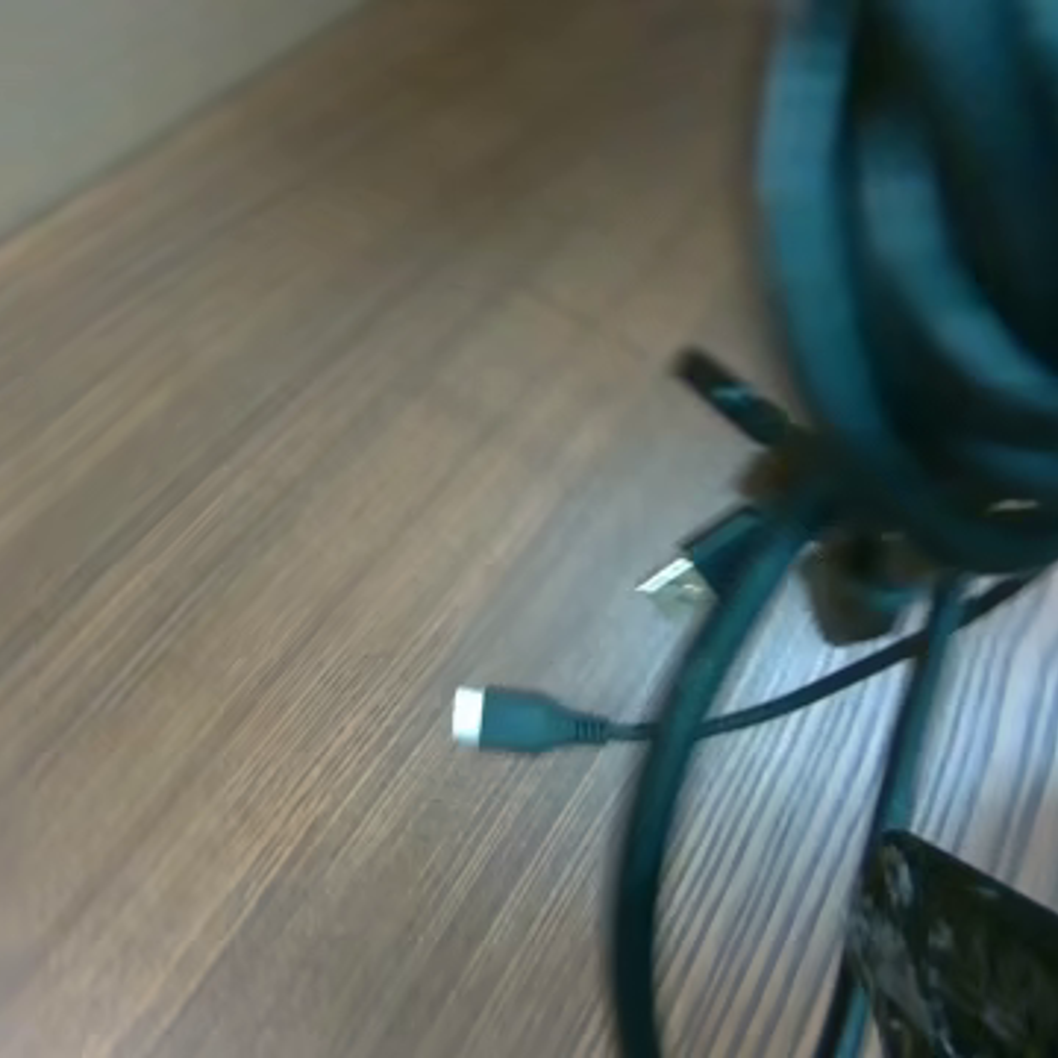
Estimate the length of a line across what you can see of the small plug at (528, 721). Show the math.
Real size ~ 6.9 cm
Edge pixels: (455, 715), (613, 729)
Size in the image = sqrt((613 - 455)**2 + (729 - 715)**2) = 159 px
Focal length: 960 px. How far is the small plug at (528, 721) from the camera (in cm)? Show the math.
Distance from the camera = focal length * real size / size in the image = 960 * 6.9 / 159 = 41.7 cm
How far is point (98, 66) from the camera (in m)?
0.60
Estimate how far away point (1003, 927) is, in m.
0.07
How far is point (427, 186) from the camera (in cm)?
64.3
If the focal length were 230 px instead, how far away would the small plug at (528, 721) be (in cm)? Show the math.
Distance from the camera = focal length * real size / size in the image = 230 * 6.9 / 159 = 10.0 cm
